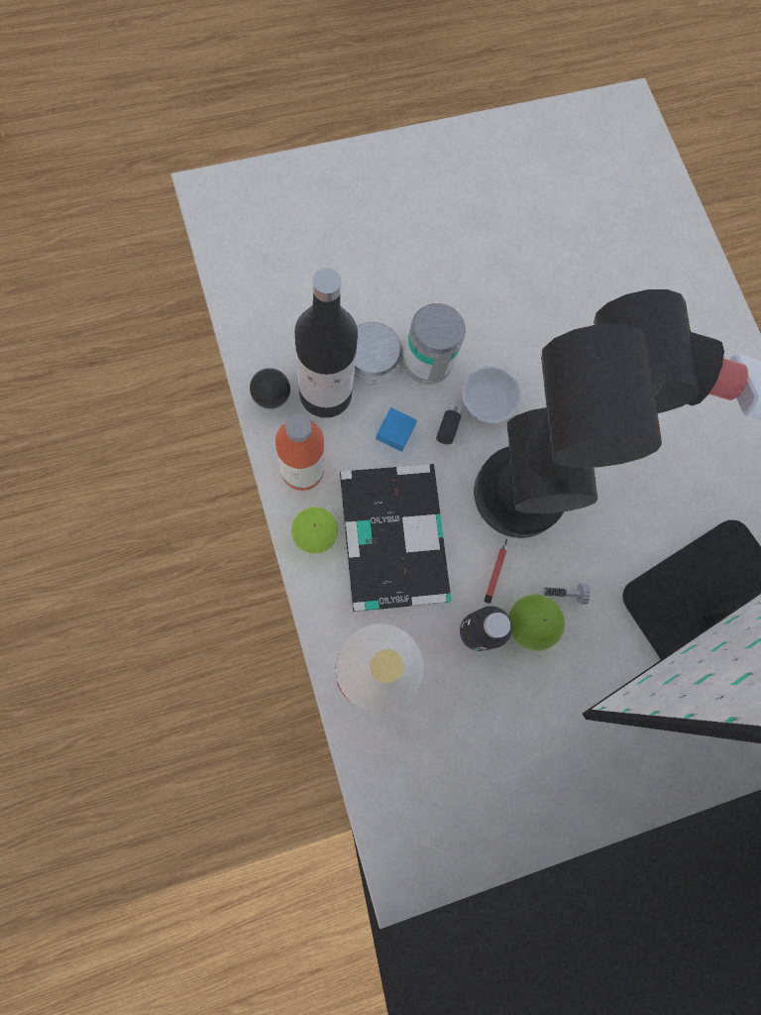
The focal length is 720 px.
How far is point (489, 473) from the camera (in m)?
1.00
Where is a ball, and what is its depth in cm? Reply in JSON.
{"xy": [270, 388], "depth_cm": 97.9}
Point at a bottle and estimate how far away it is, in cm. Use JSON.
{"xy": [300, 452], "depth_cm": 87.0}
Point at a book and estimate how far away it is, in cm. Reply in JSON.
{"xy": [394, 537], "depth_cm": 98.5}
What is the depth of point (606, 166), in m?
1.17
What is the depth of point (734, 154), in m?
2.12
